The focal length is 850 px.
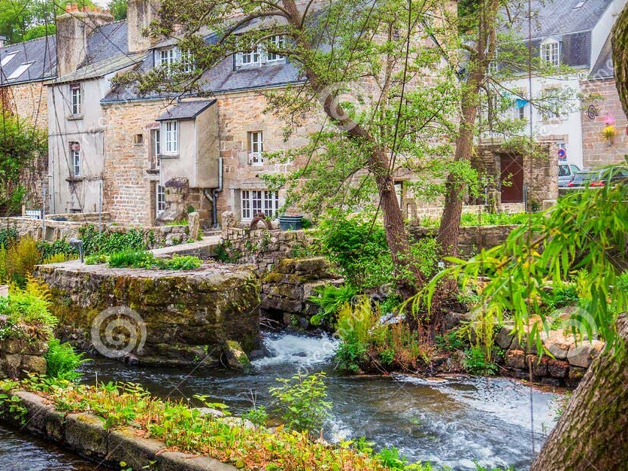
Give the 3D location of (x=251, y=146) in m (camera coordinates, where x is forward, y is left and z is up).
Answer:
(22.75, 1.69, 2.40)

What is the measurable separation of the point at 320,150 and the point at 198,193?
875 cm

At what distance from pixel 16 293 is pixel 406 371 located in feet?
18.3

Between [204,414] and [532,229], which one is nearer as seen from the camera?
[532,229]

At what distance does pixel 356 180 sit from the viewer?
632 inches

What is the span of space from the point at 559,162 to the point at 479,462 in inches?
839

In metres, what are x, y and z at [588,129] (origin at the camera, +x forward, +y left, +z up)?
(27.97, -8.68, 3.37)

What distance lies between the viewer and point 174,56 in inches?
892

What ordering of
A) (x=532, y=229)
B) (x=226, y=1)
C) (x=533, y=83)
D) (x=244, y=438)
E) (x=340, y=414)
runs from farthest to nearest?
(x=533, y=83) > (x=226, y=1) > (x=340, y=414) > (x=244, y=438) > (x=532, y=229)

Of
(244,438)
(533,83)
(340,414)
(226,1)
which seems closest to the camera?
(244,438)

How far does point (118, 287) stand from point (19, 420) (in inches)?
209

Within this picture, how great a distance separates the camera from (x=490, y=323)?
93.5 inches

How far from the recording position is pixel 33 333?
10040 millimetres

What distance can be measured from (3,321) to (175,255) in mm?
6763

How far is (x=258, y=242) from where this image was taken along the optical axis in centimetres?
1702

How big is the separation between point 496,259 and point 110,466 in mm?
6017

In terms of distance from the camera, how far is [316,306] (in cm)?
1502

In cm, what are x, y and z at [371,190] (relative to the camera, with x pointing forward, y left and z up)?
(1250, -83, 65)

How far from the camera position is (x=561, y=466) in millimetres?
2840

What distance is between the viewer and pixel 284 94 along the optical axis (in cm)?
1319

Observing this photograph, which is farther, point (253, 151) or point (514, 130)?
point (253, 151)

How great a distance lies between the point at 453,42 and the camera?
501 inches

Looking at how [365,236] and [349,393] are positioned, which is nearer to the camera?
[349,393]
